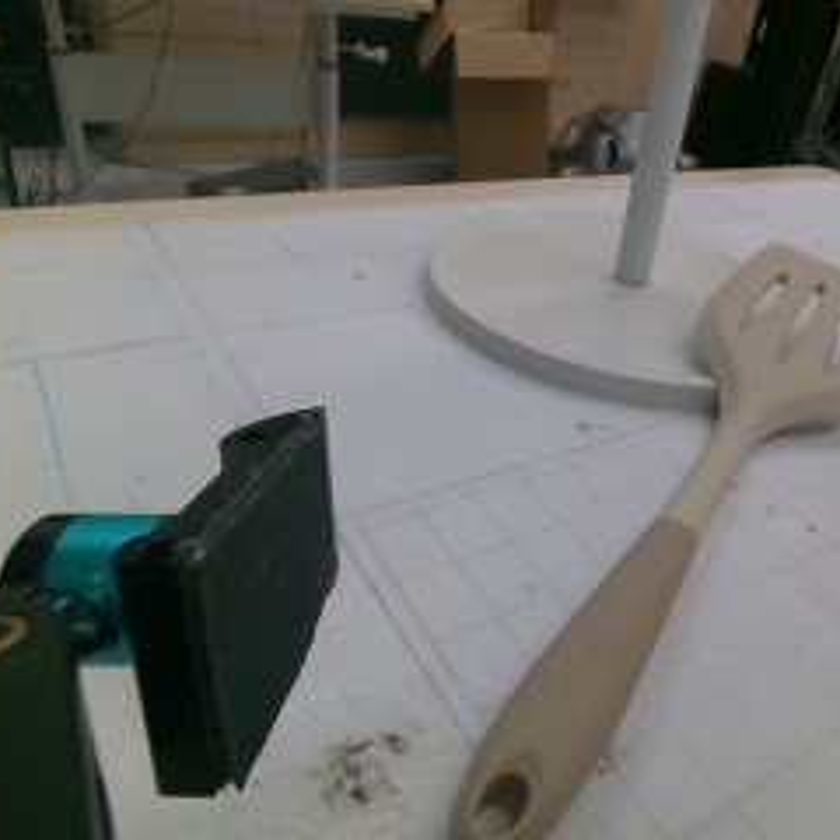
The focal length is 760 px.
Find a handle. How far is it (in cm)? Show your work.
Location: (547, 743)
Edges: (539, 661), (620, 715)
Apparent size = √((620 − 539)² + (715 − 661)²) = 97 px
Real size ≈ 2.3 cm
Distance from the camera = focal length × real size / apparent size = 760 × 2.3 / 97 = 18.0 cm
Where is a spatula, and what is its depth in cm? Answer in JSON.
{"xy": [792, 320], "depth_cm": 33.6}
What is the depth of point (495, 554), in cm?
22.7
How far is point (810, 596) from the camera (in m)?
0.231
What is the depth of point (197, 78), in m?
1.831
